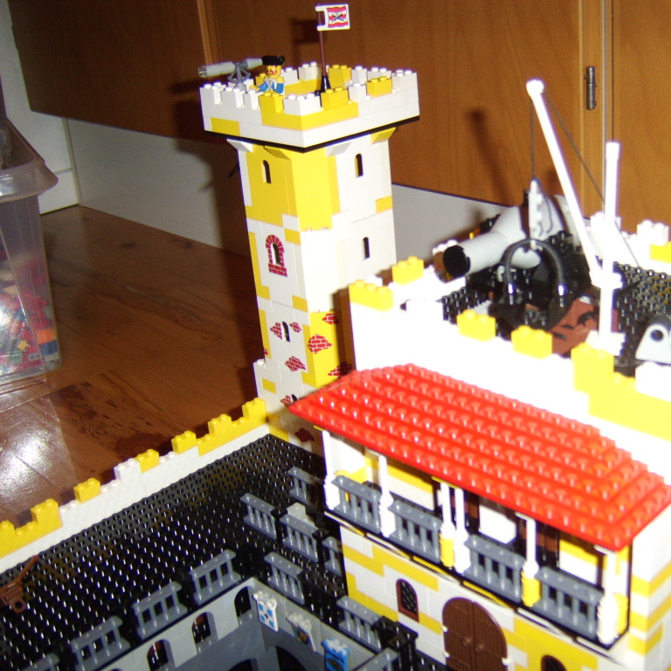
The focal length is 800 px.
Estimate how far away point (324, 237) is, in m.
0.550
